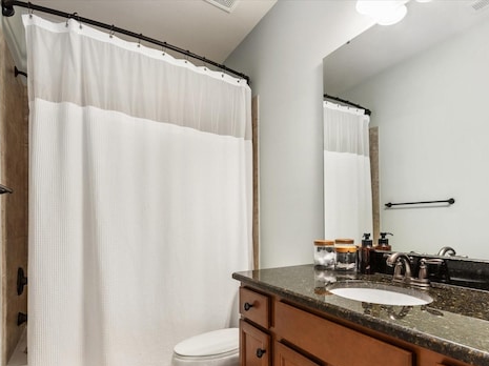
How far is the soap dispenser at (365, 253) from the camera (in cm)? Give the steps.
Edge pixels: (367, 232), (363, 273)
Actual size ≈ 20.3 cm
Size in pixels = √((367 − 363)² + (273 − 232)²) = 41 px
Focal length ≈ 300 px
Depth = focal length × actual size / size in pixels = 300 × 20.3 / 41 = 148.5 cm
